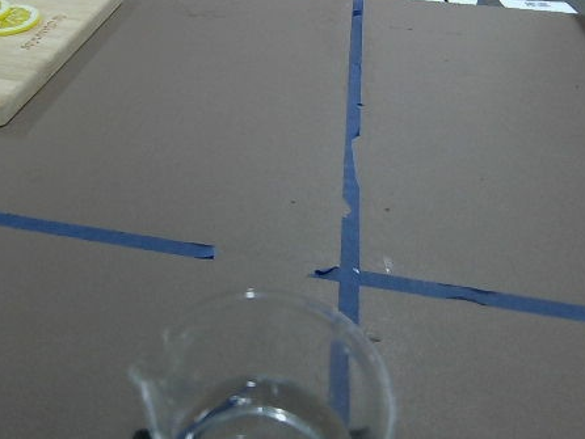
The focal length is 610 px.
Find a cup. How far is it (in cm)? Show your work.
Pixel: (264, 370)
Endpoints: (130, 368), (384, 368)
Apparent span = 384 - 130 = 254 px
True span ≈ 11.2 cm
Depth = focal length · true span / apparent span = 610 · 11.2 / 254 = 26.9 cm
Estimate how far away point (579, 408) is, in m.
0.255
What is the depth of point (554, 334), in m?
0.286
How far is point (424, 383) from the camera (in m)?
0.264
